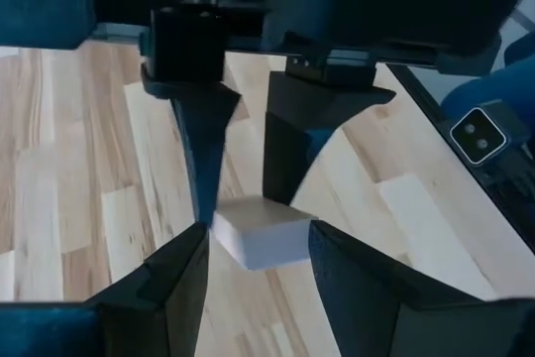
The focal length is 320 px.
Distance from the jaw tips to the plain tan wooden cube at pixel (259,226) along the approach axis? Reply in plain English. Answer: The along-axis distance from the fingertips to the plain tan wooden cube at pixel (259,226) works out to 0.6 cm.
